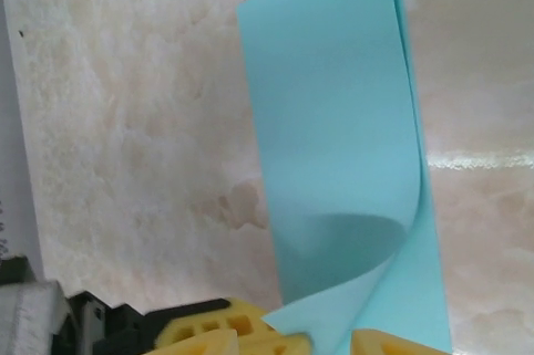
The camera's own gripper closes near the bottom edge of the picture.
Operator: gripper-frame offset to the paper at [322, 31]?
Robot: Shift 0.013 metres right, 0.050 metres up and 0.137 metres forward.
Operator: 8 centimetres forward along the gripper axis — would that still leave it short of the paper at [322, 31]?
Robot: Yes.
